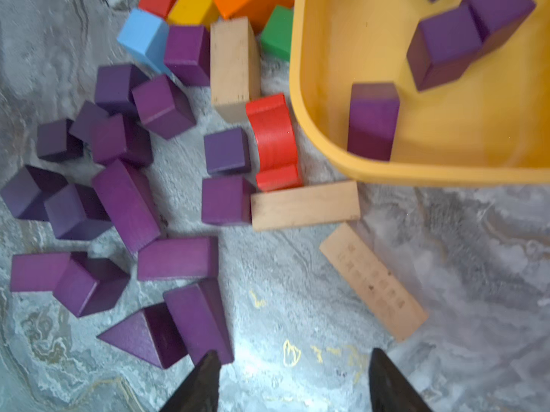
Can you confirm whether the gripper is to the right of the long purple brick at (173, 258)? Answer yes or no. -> Yes.
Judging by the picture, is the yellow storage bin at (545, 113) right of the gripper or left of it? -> right
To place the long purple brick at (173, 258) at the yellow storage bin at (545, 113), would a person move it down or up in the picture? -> up
